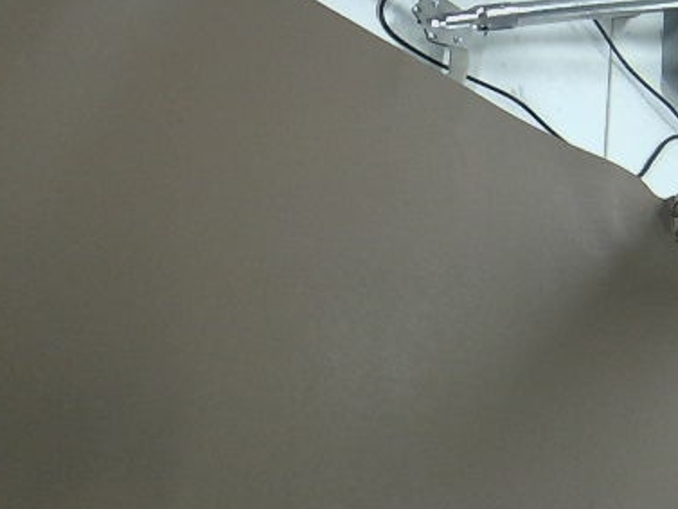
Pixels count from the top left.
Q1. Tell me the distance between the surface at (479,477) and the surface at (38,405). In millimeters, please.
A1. roughly 159 mm

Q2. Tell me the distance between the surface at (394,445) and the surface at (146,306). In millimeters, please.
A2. roughly 101 mm

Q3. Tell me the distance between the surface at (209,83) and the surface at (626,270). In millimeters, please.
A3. roughly 221 mm

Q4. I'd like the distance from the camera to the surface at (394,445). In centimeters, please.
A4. Somewhere near 30.1 cm.

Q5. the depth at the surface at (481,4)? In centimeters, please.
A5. Roughly 67.8 cm.

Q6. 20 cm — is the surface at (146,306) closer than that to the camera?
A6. No

